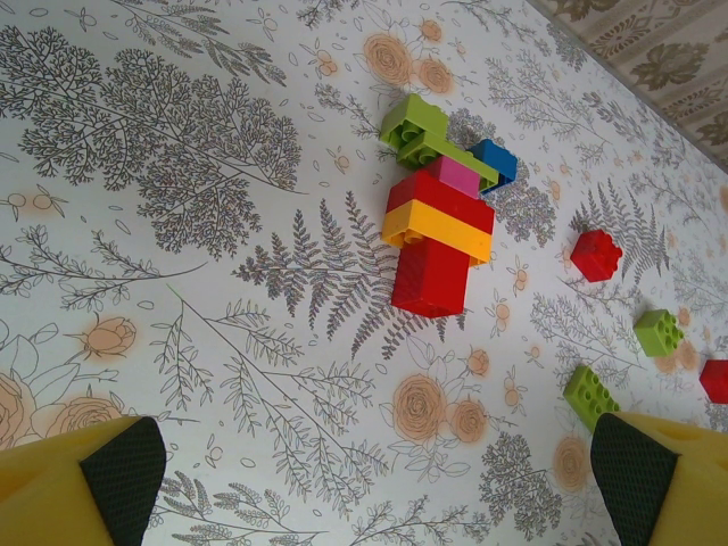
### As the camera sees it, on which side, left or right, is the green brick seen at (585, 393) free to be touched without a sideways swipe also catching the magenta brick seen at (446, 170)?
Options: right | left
right

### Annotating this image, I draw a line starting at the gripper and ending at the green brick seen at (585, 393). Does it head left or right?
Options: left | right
right

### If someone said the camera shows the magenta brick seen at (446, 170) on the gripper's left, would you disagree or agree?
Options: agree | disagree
disagree

